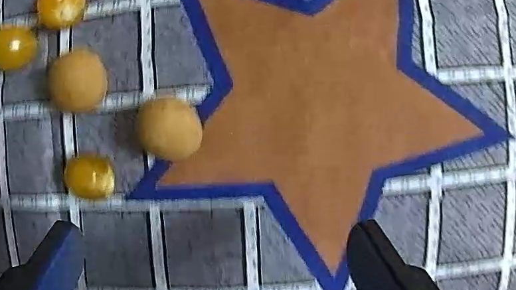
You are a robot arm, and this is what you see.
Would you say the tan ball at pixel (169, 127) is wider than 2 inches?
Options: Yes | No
No
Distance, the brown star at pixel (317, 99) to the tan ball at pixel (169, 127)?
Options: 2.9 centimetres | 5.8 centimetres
5.8 centimetres
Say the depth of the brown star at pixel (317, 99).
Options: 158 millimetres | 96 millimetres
158 millimetres
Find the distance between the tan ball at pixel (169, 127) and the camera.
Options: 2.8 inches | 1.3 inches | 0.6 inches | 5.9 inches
5.9 inches
